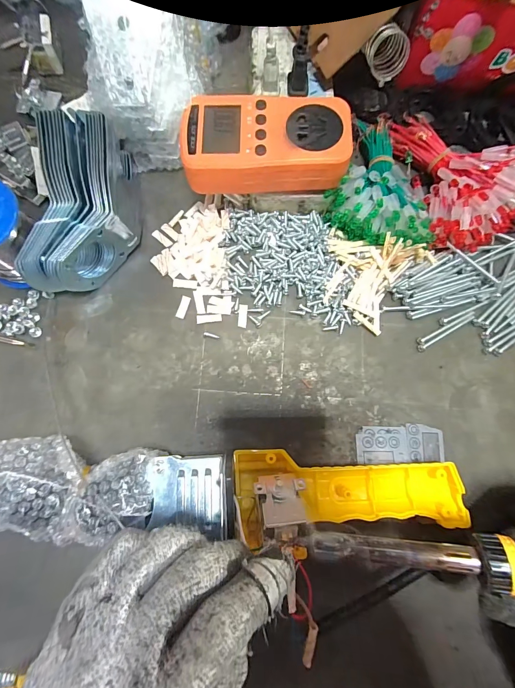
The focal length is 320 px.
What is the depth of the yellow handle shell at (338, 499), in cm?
23.4
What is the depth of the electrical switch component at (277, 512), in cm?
21.1
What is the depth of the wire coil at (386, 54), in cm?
25.6
